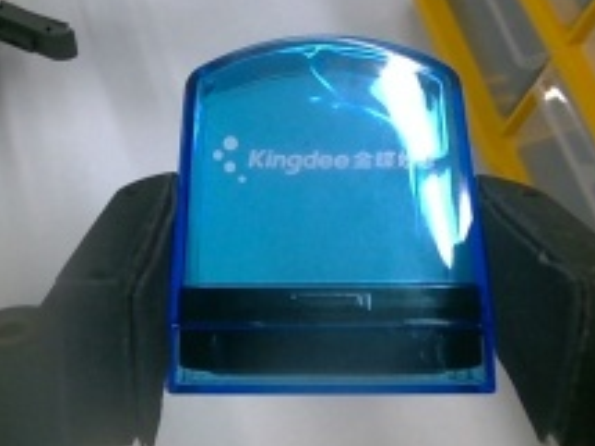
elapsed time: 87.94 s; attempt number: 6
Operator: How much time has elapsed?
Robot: 87.94 s
Operator: The translucent blue box near (327, 209) or the point at (311, 419): which one is farther away from the camera? Reply in plain English.
Robot: The more distant is the point at (311, 419).
Operator: which is deeper the point at (507, 422) or the point at (236, 101)
Reply in plain English.
Robot: The point at (507, 422), by depth.
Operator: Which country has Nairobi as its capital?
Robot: Nairobi is the capital of Kenya.
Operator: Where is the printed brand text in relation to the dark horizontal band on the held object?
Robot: The printed text is above the dark band in the picture.
Operator: Does the point at (435, 90) appear closer to the camera than the point at (505, 76) in this picture?
Robot: yes
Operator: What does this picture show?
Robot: A shiny, translucent blue plastic object with white Kingdee lettering is held between two dark gripper fingers above a pale surface, with a yellow frame at the upper right.
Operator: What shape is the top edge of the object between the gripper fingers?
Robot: It is gently curved, like a shallow arch.
